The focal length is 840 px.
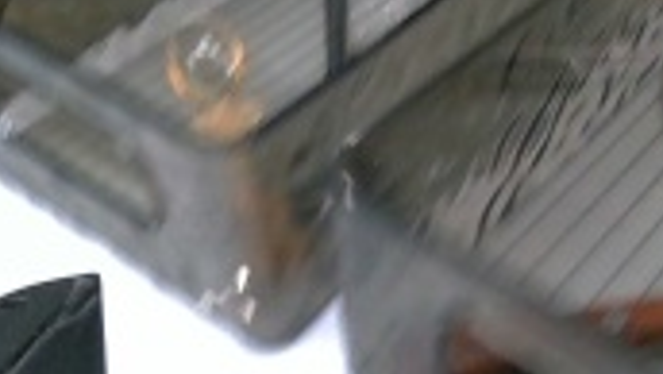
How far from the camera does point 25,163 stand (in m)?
0.27

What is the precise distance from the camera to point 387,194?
0.641ft

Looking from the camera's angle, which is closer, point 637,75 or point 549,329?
point 549,329

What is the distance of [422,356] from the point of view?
0.601ft

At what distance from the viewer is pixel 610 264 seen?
24.7cm

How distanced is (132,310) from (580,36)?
6.08 inches

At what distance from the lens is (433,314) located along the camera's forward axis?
170 millimetres

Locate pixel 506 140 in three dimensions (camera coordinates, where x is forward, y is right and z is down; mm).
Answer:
(239, 50, -13)

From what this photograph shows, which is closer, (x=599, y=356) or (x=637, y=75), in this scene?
(x=599, y=356)

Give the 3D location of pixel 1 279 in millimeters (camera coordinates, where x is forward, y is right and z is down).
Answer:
(267, -104, 30)

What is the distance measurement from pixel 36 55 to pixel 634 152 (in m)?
0.19

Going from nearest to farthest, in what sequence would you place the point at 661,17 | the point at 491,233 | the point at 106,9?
the point at 491,233 → the point at 661,17 → the point at 106,9

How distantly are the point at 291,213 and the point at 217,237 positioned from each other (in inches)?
0.75

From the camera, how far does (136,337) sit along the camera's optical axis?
0.24m

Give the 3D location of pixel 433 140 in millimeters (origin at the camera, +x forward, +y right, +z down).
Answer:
(204, 25, -11)

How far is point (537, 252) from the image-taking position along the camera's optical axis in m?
0.25

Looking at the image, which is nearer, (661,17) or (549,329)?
(549,329)

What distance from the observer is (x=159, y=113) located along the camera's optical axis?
19.8 cm

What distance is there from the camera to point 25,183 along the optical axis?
28.5cm

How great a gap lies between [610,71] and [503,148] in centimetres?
6.5

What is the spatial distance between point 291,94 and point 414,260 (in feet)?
0.57

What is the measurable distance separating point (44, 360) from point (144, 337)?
172mm

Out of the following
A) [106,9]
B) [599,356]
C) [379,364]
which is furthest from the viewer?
[106,9]
